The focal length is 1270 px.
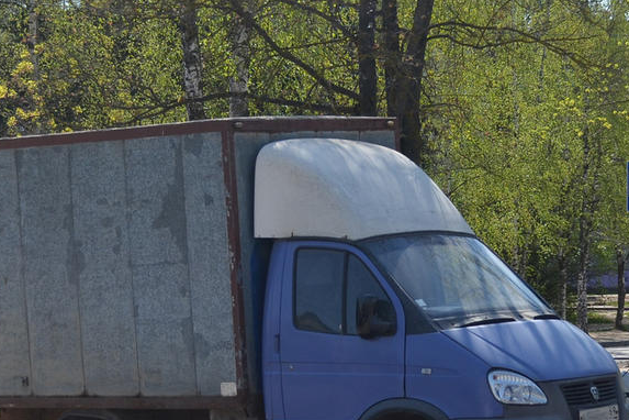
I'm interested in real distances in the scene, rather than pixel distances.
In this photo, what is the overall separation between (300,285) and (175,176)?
1406 millimetres

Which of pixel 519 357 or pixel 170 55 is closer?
pixel 519 357

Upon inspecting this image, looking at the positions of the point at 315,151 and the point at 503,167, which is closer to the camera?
the point at 315,151

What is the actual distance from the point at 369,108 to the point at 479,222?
671 inches

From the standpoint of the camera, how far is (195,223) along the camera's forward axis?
10.5m

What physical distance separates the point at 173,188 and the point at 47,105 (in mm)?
6437

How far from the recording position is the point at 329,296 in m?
10.1

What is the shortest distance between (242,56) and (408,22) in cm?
241

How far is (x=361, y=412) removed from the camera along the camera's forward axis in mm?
9742

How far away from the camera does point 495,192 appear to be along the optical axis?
30.4 metres

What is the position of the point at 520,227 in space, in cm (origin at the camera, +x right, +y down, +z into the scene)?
(525, 43, 3201)

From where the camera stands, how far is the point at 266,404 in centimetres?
1027

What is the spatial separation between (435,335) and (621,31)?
16772mm

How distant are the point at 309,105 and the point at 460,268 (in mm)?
4978

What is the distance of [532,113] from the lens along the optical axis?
30935 mm

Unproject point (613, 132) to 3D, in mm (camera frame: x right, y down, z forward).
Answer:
(7769, -2018, 32722)

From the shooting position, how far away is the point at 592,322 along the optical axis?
142ft

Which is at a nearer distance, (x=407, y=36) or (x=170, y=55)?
(x=407, y=36)

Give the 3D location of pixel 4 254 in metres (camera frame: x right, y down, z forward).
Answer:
(-2.80, 0.41, 11.60)

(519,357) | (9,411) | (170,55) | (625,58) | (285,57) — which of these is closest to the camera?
(519,357)

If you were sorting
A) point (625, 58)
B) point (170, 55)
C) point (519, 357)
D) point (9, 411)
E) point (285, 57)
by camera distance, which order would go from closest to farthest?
point (519, 357), point (9, 411), point (285, 57), point (170, 55), point (625, 58)

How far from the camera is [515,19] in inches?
662

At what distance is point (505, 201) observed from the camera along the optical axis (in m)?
30.5
